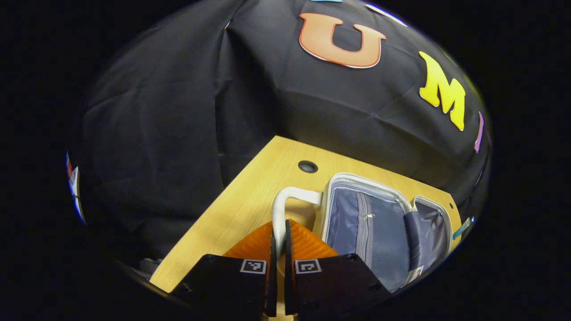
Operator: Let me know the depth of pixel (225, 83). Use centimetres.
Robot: Depth: 35.9 cm.
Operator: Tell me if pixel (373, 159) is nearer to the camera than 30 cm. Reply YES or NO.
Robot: NO
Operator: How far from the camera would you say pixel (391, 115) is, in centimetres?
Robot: That's 32.9 cm.
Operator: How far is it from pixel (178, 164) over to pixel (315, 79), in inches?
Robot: It's about 20.9 in.
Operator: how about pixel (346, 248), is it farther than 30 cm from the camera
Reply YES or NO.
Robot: NO
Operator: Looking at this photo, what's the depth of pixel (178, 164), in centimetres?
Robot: Approximately 37.9 cm.
